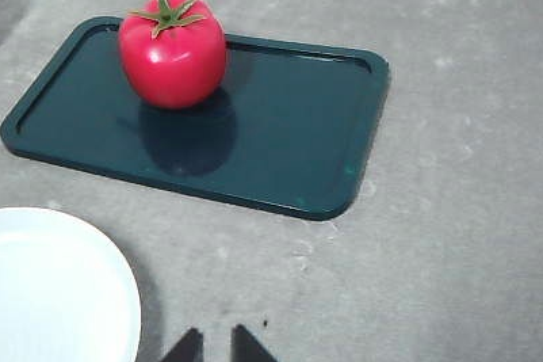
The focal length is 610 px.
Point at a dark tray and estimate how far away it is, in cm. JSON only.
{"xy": [286, 148], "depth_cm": 42.0}
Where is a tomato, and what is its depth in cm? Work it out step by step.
Pixel: (174, 50)
Edge pixels: (140, 9), (209, 95)
Size in pixels = √((209 − 140)² + (95 − 9)²) = 110 px
Real size ≈ 7.7 cm
Depth = focal length × real size ÷ size in pixels = 610 × 7.7 ÷ 110 = 42.7 cm
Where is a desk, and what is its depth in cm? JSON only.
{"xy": [473, 286], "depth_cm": 34.6}
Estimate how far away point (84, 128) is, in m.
0.45
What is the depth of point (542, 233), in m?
0.36
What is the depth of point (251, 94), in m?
0.46
